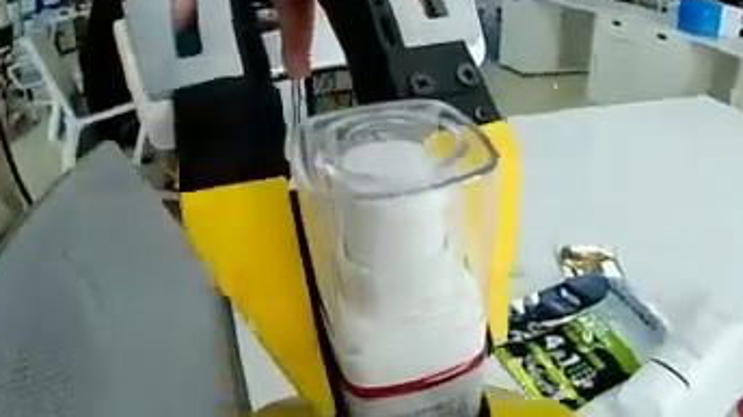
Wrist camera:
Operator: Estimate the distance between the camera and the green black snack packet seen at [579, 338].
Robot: About 0.332 m from the camera.
